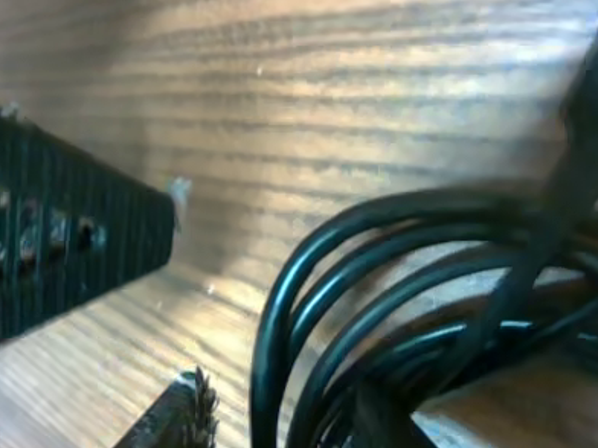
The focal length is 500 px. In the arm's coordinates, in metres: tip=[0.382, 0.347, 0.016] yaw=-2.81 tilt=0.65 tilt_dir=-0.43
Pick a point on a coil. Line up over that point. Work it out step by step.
Coil: at (446, 314)
Going straight down, the gripper lands at: (323, 378)
Offset right in the image ≈ 0.025 m
Offset up in the image ≈ 0.015 m
Image right, in the arm's axes = (cos(yaw), sin(yaw)) = (cos(-2.81), sin(-2.81)) = (-0.946, -0.326)
Image up, in the arm's axes = (-sin(yaw), cos(yaw)) = (0.326, -0.946)
Move = offset right × image right + offset up × image up = 0.025 × (-0.946, -0.326) + 0.015 × (0.326, -0.946) = (-0.019, -0.022) m
Target = tip + move = (0.382, 0.347) + (-0.019, -0.022) = (0.363, 0.325) m
Length of the move = √((-0.019)² + (-0.022)²) = 0.029 m
Lined up to begin with (within 0.02 m)? 0.029 ≥ 0.02, so no
